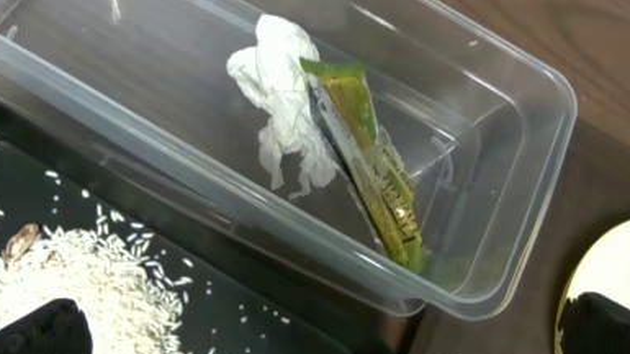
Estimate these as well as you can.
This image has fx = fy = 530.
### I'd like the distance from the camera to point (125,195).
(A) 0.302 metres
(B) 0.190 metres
A

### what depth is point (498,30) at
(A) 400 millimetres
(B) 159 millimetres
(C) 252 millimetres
A

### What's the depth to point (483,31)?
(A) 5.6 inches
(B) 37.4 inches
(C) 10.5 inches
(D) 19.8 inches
C

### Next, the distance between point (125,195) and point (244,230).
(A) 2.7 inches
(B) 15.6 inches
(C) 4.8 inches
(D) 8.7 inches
A

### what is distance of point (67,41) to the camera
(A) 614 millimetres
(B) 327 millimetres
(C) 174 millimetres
B

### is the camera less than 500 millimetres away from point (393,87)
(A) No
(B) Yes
B

